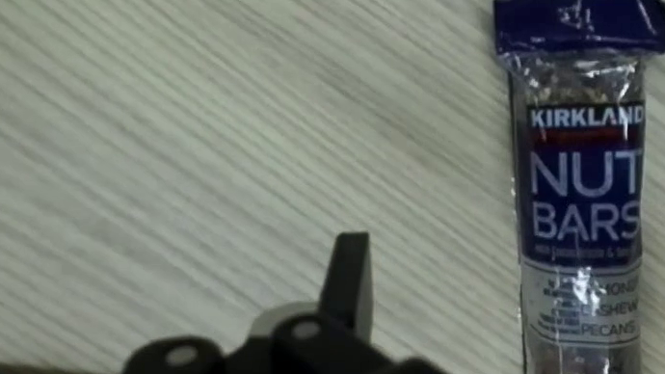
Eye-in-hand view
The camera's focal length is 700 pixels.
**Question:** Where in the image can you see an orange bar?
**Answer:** Not visible.

**Question:** Please determine whether the nut bar is closer to the camera than pixel [353, 346].
**Answer:** No.

